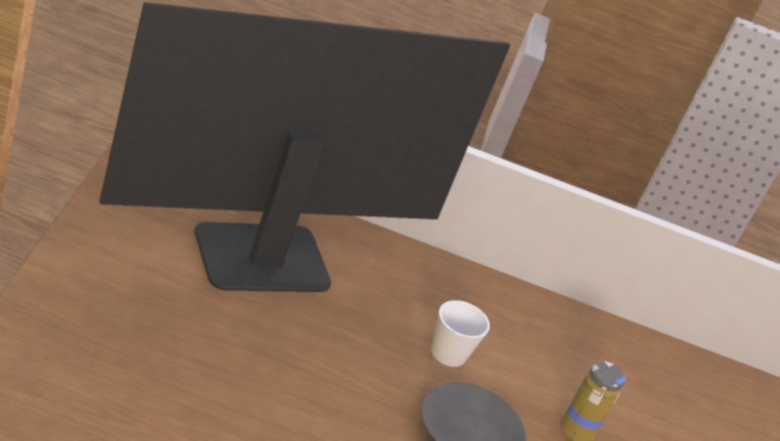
Out of pixel (233, 205) and pixel (487, 132), the one further from the camera is pixel (487, 132).
Along the camera's viewing axis, the jar at (592, 401) is 2.12 metres out.
Going straight from the monitor at (291, 130) to the jar at (592, 401) covers 0.65 metres.
The scene depth at the monitor at (291, 130) is 2.13 metres.
The distance between the lens and the cup at (458, 332) is 2.27 metres.
Pixel (588, 424) sits 2.15 metres from the camera.
Between the cup at (458, 332) and pixel (233, 205), the distance is 0.44 metres.
Measured point to point, pixel (265, 212) and pixel (288, 127) are 0.17 metres apart.
